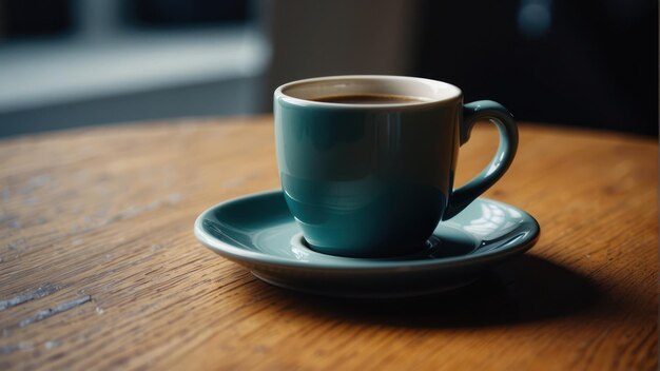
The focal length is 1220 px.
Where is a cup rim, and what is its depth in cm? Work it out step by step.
Pixel: (425, 100)
Opposite edges: (273, 94), (461, 92)
Size in the image = √((461 - 273)² + (94 - 92)²) = 188 px
True size ≈ 8.1 cm
Depth = focal length · true size / size in the image = 1220 · 8.1 / 188 = 52.6 cm
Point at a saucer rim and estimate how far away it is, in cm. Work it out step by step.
Pixel: (358, 261)
Opposite edges: (197, 239), (532, 246)
Size in the image = √((532 - 197)² + (246 - 239)²) = 335 px
True size ≈ 13.2 cm
Depth = focal length · true size / size in the image = 1220 · 13.2 / 335 = 48.1 cm
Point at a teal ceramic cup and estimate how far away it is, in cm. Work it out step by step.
Pixel: (380, 159)
Opposite edges: (280, 172), (517, 144)
Size in the image = √((517 - 280)² + (172 - 144)²) = 239 px
True size ≈ 9.9 cm
Depth = focal length · true size / size in the image = 1220 · 9.9 / 239 = 50.5 cm
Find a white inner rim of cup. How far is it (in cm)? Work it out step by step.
Pixel: (370, 88)
Opposite edges: (277, 90), (459, 90)
Size in the image = 459 - 277 = 182 px
True size ≈ 8.2 cm
Depth = focal length · true size / size in the image = 1220 · 8.2 / 182 = 55.0 cm
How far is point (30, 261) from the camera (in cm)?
53.8
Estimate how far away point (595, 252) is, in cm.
56.3
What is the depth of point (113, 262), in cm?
53.7
